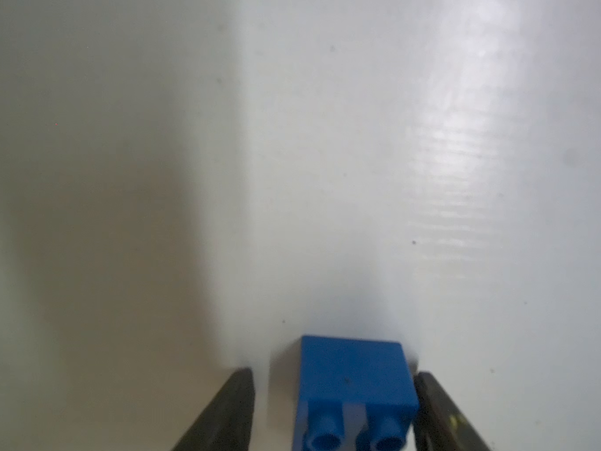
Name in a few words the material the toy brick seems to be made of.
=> Smooth, hard plastic
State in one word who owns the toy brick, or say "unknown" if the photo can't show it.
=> Unknown
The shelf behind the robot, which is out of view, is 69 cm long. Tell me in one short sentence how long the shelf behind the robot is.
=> The shelf behind the robot is 69 cm long.
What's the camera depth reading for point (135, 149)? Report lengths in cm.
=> 6.8
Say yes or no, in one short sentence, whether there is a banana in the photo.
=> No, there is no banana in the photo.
